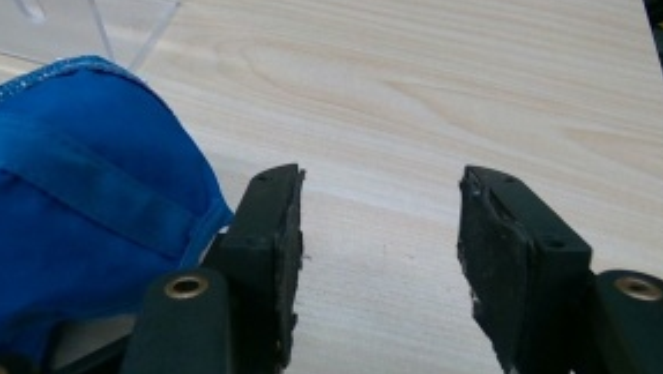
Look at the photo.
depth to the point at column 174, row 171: 126 millimeters.
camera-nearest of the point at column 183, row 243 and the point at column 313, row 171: The point at column 183, row 243.
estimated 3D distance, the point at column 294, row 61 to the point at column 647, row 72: 188 millimeters.
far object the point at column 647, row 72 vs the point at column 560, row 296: The point at column 647, row 72.
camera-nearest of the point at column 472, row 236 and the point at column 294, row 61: The point at column 472, row 236.
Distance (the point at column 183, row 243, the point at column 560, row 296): 91 millimeters.
